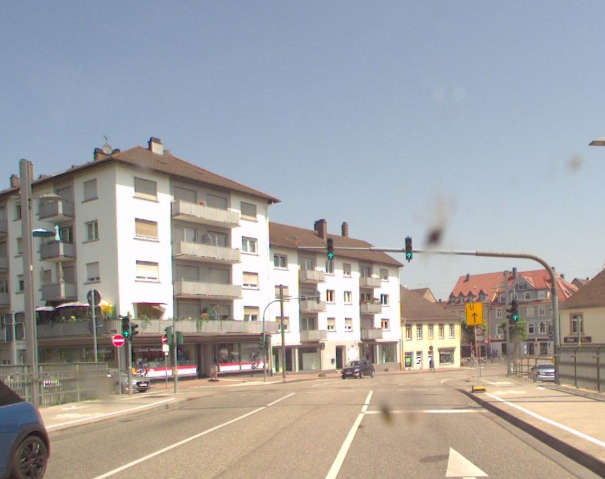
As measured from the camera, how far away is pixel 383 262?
62915 millimetres

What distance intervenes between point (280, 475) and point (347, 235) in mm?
62193

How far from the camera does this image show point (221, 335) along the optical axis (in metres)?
43.0

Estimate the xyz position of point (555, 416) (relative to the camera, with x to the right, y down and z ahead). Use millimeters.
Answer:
(4923, 3345, 9814)

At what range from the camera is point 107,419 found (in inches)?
558

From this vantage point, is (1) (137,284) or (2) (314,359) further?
(2) (314,359)

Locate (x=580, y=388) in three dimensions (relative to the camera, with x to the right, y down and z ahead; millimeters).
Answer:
(8556, 4396, 15483)

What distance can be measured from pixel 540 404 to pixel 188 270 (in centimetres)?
3471

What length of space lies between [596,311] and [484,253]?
36.6 metres

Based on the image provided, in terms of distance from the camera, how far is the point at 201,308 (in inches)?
1725

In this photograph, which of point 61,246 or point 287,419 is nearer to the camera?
point 287,419

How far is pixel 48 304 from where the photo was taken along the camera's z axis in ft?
143

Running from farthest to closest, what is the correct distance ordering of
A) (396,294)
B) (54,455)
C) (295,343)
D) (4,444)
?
(396,294) → (295,343) → (54,455) → (4,444)

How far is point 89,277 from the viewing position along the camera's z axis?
4206 cm

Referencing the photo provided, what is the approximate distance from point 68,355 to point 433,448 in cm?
4138

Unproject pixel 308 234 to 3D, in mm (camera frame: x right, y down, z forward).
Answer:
(925, -371, 61092)

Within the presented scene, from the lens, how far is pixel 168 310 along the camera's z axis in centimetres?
4189

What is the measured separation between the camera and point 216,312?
4492 centimetres

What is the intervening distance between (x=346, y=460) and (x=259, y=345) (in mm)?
40245

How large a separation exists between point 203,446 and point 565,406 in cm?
782

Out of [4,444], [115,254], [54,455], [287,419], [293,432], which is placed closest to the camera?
[4,444]

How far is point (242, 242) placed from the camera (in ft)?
157
